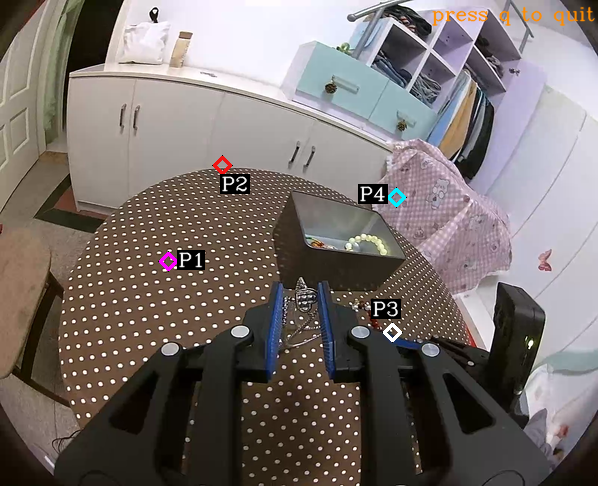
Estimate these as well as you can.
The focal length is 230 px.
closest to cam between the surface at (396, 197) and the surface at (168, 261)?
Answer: the surface at (168, 261)
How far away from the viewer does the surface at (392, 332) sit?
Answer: approximately 25.1 cm
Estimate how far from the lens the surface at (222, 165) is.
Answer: approximately 88.5 cm
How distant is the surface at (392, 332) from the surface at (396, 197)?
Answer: approximately 88.1 cm
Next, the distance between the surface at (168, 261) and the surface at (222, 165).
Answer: approximately 76.7 cm
